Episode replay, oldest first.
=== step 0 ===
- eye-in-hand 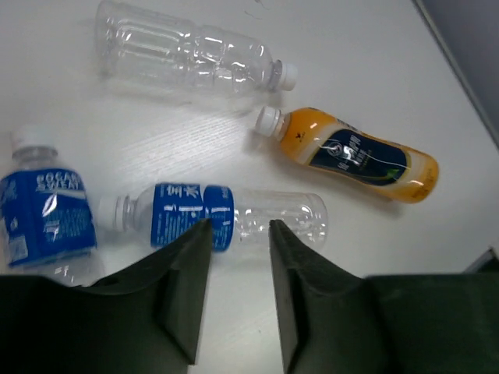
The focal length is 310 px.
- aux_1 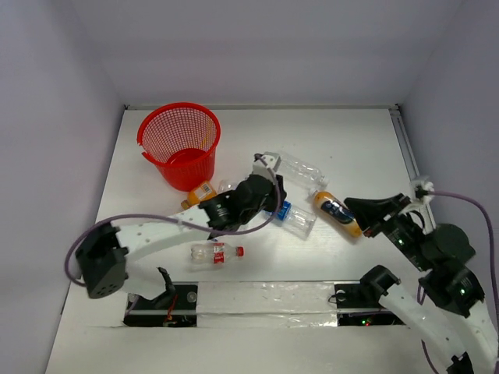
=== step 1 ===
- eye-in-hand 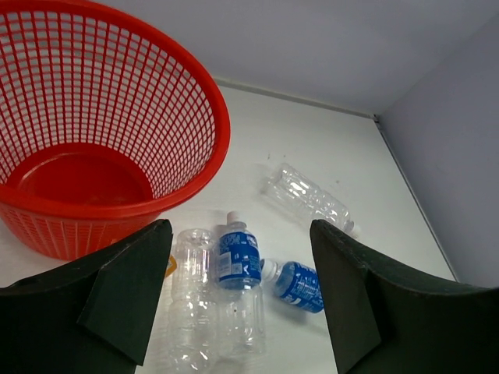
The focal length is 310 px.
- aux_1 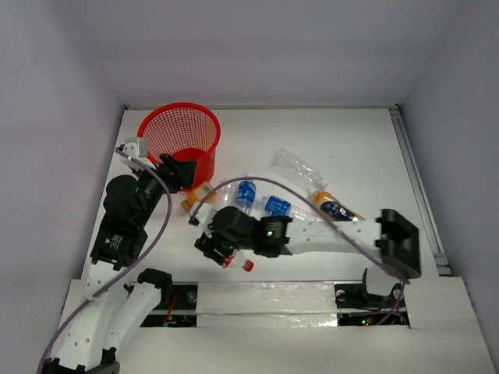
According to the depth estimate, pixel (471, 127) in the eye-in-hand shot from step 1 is 78 cm from the camera.
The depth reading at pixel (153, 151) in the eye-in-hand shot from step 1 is 43 cm.
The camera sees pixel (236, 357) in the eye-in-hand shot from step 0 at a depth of 30 cm.
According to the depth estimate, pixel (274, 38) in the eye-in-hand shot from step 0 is 40 cm from the camera.
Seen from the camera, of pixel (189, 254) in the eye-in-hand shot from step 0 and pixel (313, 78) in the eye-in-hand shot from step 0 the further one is pixel (313, 78) in the eye-in-hand shot from step 0.
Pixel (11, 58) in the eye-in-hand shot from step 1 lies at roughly 34 cm from the camera.
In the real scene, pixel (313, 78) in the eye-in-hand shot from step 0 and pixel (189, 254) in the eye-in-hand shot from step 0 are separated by 36 cm, point to point.
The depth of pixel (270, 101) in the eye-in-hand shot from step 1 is 75 cm.
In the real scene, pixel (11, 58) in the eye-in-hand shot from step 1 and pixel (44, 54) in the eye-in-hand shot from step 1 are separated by 4 cm, point to point.
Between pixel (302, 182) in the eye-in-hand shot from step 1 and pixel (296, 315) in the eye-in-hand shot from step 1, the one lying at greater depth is pixel (302, 182) in the eye-in-hand shot from step 1.
